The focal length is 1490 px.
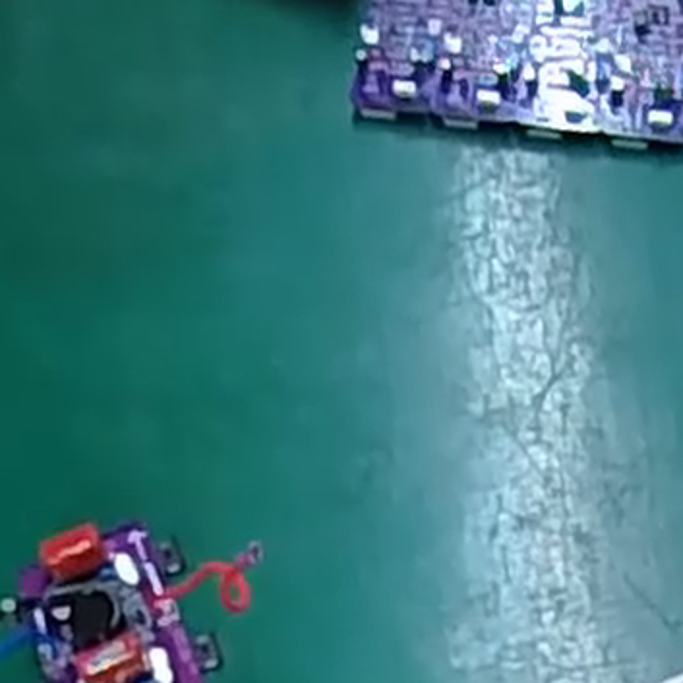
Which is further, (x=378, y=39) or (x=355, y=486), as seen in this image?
(x=378, y=39)

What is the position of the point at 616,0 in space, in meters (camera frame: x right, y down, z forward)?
(0.155, -0.192, 0.836)

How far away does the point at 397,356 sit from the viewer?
0.778 m

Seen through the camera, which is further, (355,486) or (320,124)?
(320,124)

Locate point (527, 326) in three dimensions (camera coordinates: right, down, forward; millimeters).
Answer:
(97, -8, 774)

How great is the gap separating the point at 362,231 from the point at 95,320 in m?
0.150

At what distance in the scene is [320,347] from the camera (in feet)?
2.590

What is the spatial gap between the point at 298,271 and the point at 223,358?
6.8 centimetres

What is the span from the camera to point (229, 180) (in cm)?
85.4

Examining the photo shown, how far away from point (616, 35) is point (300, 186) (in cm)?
19.6

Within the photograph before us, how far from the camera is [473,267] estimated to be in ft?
2.616

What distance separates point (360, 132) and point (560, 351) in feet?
0.610

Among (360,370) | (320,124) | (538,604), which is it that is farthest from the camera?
(320,124)

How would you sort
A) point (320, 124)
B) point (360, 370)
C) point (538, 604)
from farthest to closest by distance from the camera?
point (320, 124) → point (360, 370) → point (538, 604)

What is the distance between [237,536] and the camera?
733 millimetres

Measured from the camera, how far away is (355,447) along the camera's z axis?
0.754 metres

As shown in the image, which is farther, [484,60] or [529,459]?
[484,60]

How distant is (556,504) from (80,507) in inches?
9.19

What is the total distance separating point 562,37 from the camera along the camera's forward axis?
2.748 ft

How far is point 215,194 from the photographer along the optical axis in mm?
850

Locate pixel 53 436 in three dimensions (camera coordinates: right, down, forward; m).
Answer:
(-0.142, 0.047, 0.758)

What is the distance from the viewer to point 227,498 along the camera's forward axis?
0.745m

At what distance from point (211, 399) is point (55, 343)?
0.085 metres
